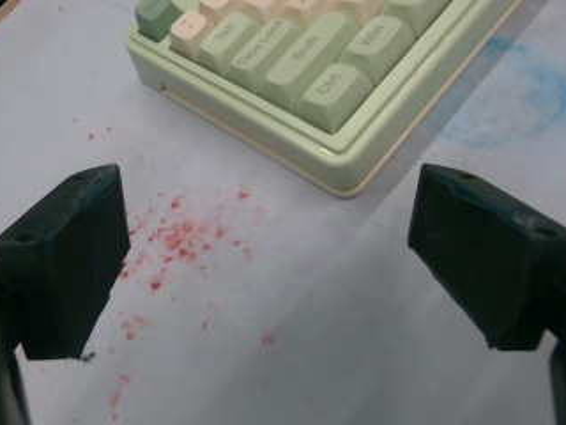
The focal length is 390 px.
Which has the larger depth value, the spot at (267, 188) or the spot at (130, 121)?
The spot at (130, 121)

